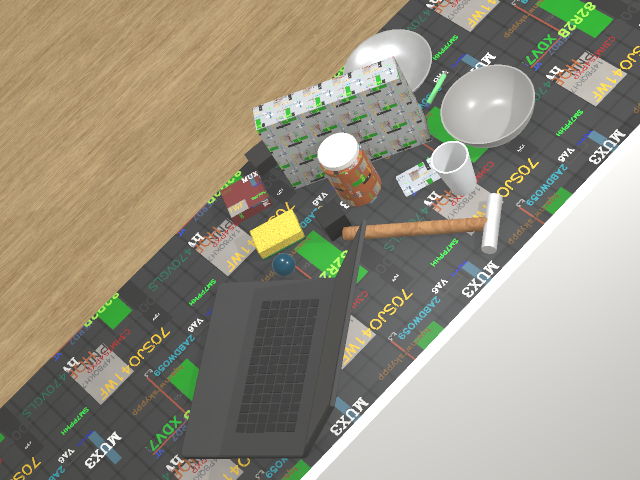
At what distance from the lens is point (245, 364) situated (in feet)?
10.37

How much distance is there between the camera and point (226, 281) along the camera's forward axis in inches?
129.60

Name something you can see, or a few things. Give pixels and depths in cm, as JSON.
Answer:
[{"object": "hammer", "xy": [442, 226], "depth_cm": 315.3}, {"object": "box", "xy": [342, 108], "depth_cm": 318.8}]

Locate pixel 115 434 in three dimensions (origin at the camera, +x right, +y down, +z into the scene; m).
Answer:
(-0.367, 0.349, 3.194)

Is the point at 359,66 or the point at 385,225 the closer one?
the point at 385,225

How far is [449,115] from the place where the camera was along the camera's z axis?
3.26 meters

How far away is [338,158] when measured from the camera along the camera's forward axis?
10.432ft

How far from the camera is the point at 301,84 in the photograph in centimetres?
435.5

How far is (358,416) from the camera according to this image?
9.945 ft

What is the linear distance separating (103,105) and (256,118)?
55.96 inches

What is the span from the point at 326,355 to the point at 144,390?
1.274ft

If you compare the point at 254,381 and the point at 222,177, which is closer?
the point at 254,381

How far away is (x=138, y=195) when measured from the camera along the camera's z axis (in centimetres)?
435.0

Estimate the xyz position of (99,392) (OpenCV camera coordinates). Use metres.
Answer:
(-0.404, 0.279, 3.258)

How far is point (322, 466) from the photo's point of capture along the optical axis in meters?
2.73

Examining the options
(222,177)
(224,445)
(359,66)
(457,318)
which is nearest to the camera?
(457,318)

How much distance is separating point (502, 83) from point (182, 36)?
1508 millimetres

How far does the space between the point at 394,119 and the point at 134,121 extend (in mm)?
1397
